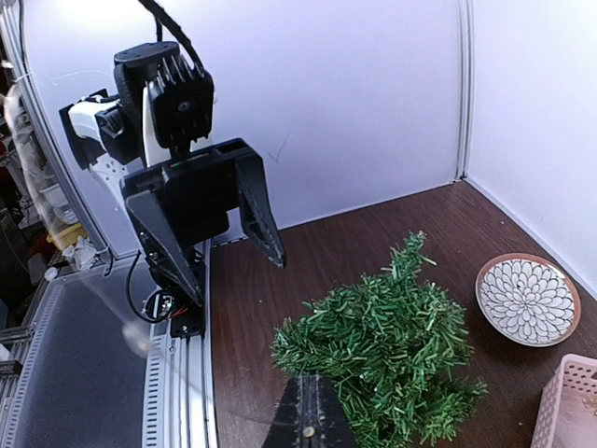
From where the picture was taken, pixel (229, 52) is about 55.8 cm away.
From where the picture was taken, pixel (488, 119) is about 67.6 cm away.
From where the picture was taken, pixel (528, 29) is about 44.5 cm away.
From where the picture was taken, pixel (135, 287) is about 65.4 cm away.
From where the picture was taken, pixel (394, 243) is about 65.2 cm away.
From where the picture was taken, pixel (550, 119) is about 48.2 cm away.
